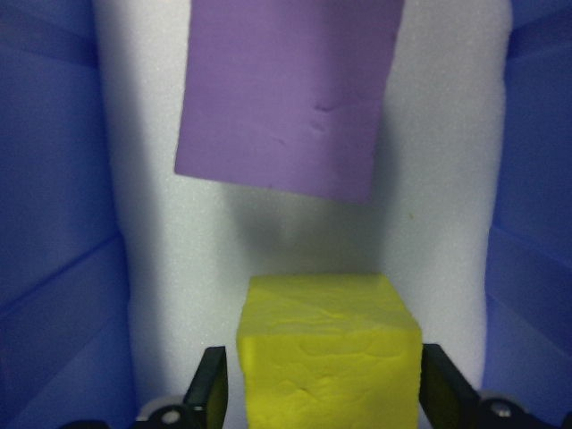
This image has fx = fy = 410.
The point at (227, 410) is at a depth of 20.5 cm.
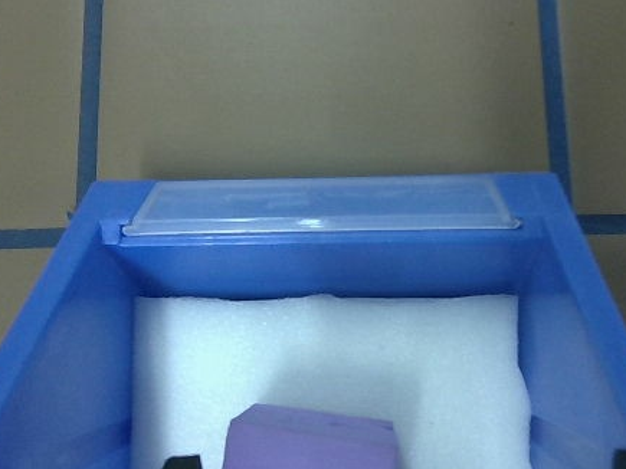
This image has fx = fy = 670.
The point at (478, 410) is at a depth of 28.1 cm.
